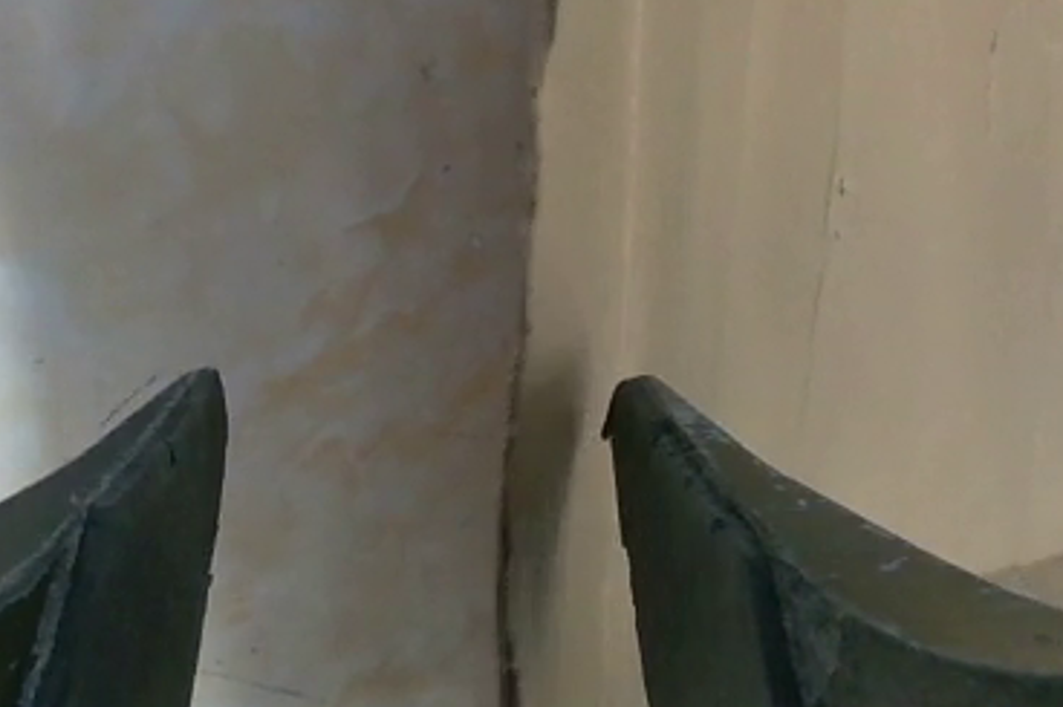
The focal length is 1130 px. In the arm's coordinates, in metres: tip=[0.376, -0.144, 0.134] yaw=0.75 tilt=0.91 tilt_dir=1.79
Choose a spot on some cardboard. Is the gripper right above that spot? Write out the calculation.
Cardboard: at (850, 122)
Going straight down, the gripper lands at: (141, 293)
Offset right in the image ≈ 0.248 m
Offset up in the image ≈ 0.037 m
Image right, in the arm's axes = (cos(yaw), sin(yaw)) = (cos(0.75), sin(0.75)) = (0.732, 0.682)
Image up, in the arm's axes = (-sin(yaw), cos(yaw)) = (-0.682, 0.732)
Move = offset right * image right + offset up * image up = 0.248 * (0.732, 0.682) + 0.037 * (-0.682, 0.732) = (0.156, 0.196) m
New position = tip + move = (0.376, -0.144) + (0.156, 0.196) = (0.532, 0.052) m
Length of the move = sqrt(0.156^2 + 0.196^2) = 0.251 m
Lined up (within 0.02 m)? 0.251 >= 0.02, so no
